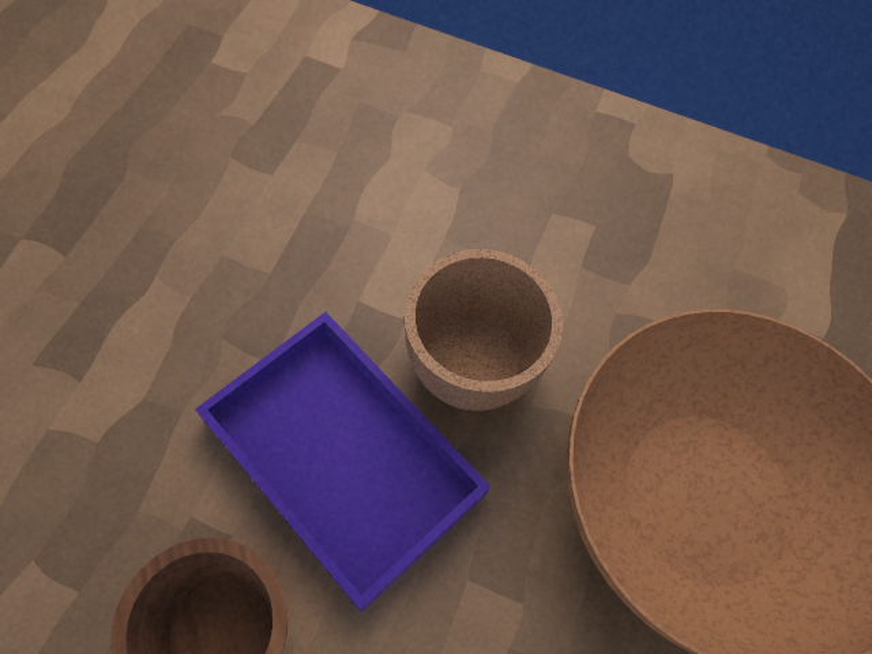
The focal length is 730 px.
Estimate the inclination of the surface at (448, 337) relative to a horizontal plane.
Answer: 0°
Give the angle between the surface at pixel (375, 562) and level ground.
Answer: 0°
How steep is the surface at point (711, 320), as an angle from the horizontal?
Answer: 82°
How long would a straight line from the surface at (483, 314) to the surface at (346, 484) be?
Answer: 8.7 centimetres
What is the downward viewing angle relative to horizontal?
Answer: 64°
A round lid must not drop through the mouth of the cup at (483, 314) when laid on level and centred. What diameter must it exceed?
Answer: 4.9 centimetres
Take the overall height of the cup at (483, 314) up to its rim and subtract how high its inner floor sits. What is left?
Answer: 3.6 centimetres
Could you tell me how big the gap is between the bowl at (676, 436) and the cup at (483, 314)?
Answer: 1.4 centimetres
